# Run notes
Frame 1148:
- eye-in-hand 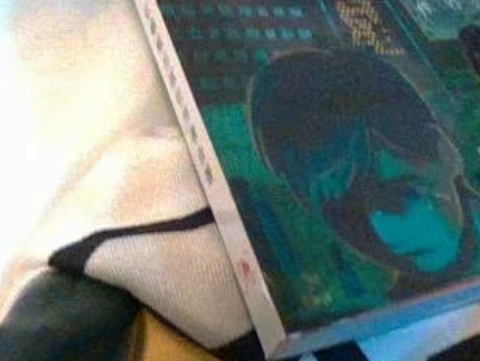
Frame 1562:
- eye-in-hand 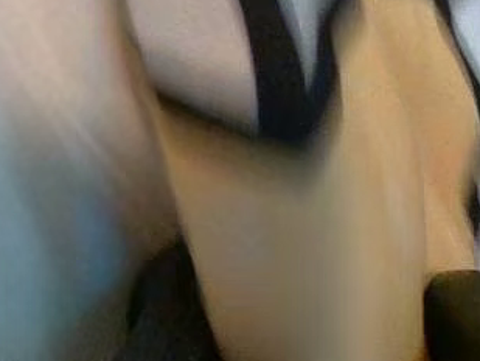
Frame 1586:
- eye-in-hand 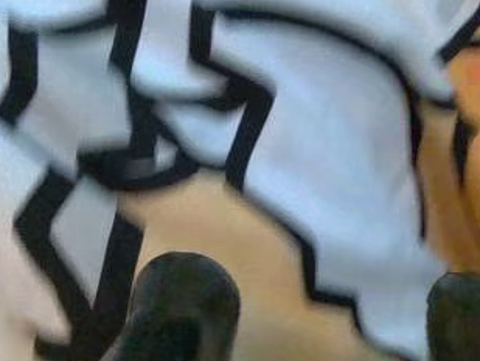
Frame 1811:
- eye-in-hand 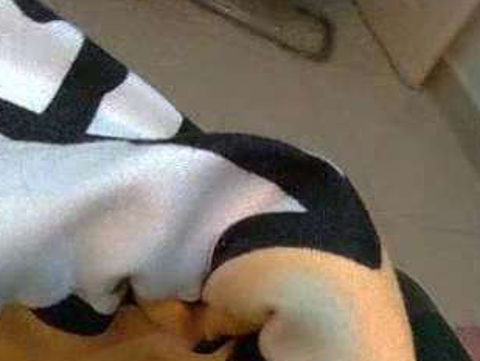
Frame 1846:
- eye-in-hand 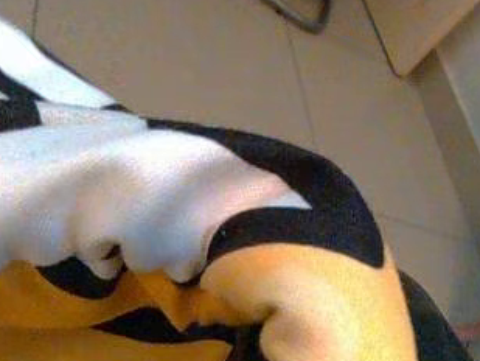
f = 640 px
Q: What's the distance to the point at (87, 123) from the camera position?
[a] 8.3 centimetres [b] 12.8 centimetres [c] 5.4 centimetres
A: a
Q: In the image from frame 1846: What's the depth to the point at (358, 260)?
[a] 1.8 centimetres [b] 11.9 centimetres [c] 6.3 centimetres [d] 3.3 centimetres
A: c
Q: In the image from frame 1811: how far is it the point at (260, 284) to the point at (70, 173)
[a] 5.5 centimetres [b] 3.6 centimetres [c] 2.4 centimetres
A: c
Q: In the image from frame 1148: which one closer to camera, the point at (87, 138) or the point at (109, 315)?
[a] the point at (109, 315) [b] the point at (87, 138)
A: a
